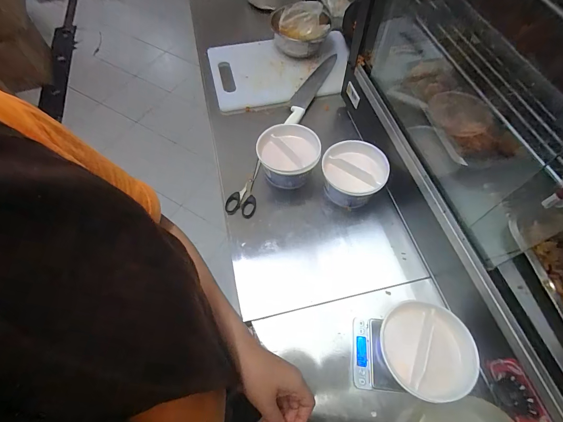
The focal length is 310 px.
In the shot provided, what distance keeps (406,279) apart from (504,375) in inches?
7.39

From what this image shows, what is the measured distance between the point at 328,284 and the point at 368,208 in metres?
0.180

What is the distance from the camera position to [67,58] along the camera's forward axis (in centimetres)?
216.1

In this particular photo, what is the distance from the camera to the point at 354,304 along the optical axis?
532 millimetres

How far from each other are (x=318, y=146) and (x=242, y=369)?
16.66 inches

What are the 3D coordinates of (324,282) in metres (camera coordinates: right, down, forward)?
(0.078, 0.131, 0.558)

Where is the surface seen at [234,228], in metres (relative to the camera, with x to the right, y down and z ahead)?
(-0.093, 0.035, 0.605)

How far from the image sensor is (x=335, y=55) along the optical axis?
0.848 metres

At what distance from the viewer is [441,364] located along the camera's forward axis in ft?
1.364

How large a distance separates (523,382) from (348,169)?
0.415 m

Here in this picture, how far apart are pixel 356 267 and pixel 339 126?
356 millimetres

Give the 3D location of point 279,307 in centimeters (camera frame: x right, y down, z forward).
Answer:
(-0.4, 17.0, 53.7)

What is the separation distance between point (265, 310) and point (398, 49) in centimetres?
62.5

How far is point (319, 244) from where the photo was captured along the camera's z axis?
598mm

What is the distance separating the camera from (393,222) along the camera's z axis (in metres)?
0.607

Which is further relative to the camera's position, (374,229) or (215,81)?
(215,81)

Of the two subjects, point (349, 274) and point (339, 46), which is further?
point (339, 46)

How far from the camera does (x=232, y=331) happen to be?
369 millimetres

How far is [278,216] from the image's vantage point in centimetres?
62.8

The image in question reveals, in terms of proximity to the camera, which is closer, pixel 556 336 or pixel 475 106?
pixel 556 336

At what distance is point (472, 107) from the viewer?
0.521 m

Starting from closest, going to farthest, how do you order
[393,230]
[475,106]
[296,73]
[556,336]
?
[556,336]
[475,106]
[393,230]
[296,73]

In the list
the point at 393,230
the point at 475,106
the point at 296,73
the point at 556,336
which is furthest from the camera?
the point at 296,73
